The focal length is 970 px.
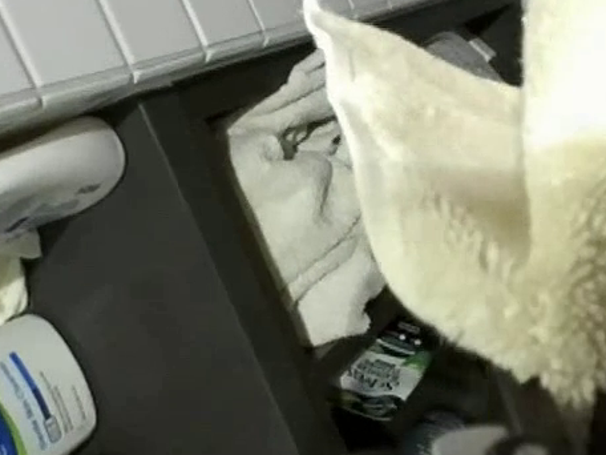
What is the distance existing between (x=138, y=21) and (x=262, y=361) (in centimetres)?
22.3

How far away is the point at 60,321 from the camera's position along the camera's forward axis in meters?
0.71

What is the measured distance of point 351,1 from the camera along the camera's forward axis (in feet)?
2.73

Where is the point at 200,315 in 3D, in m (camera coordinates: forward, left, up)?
(0.649, 0.067, -0.059)

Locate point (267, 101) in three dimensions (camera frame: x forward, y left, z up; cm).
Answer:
(73.7, 2.5, 9.2)

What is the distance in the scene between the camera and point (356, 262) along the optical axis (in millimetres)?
660

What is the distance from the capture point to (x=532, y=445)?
0.12 metres

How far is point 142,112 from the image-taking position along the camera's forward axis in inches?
24.12

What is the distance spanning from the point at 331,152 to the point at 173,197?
8.33 inches

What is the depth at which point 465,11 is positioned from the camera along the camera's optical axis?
1069 mm

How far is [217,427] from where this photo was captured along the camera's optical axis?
2.211ft

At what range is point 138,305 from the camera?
26.50 inches

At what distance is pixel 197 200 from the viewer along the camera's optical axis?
24.83 inches

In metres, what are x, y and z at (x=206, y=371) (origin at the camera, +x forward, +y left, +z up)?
(0.663, 0.065, -0.098)
